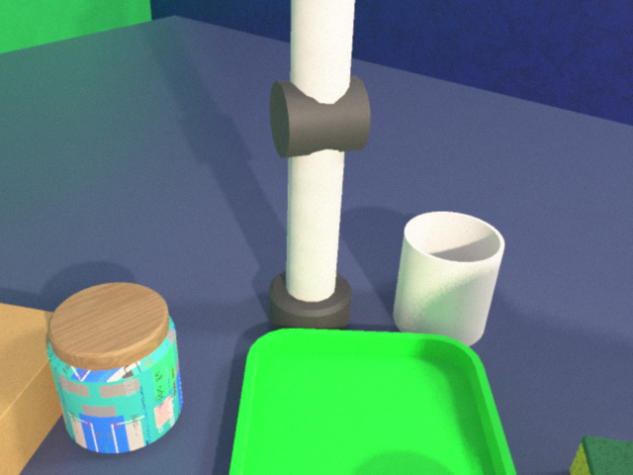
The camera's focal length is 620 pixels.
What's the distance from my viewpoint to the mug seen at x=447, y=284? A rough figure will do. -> Estimated at 20 inches.
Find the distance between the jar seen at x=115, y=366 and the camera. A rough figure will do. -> Close to 15 inches.
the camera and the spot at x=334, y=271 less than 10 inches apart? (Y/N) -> N
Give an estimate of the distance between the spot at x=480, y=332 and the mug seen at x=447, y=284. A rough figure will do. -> Straight line: 3 inches.
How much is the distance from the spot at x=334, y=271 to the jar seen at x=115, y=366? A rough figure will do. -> About 8 inches apart.
